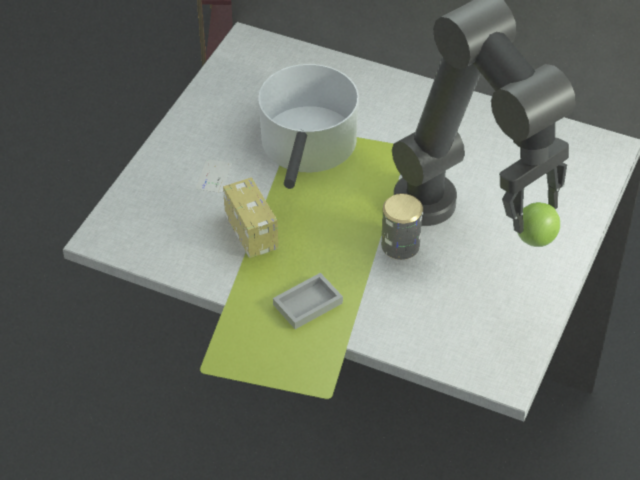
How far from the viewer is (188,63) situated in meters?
4.47

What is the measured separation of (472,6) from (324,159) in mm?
588

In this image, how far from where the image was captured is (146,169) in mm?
2937

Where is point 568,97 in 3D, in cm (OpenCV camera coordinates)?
(40.6, -23.3, 239.3)

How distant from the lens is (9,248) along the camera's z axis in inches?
155.80

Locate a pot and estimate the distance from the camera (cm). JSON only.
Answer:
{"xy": [308, 109], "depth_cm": 304.9}

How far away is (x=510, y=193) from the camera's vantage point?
246.3cm

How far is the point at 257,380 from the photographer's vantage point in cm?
258.1

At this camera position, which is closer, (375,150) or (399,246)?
(399,246)

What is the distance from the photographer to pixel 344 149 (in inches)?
115.16

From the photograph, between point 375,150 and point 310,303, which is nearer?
point 310,303

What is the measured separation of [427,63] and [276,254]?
595 mm

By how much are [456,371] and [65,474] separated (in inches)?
49.62

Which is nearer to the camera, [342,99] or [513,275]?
[513,275]

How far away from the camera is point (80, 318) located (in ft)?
12.44

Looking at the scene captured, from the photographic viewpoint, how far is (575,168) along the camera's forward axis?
293.6 cm

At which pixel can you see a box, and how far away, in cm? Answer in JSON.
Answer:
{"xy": [250, 217], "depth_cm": 273.7}

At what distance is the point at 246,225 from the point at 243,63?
0.56m

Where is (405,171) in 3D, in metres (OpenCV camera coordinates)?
(0.162, -0.129, 2.764)
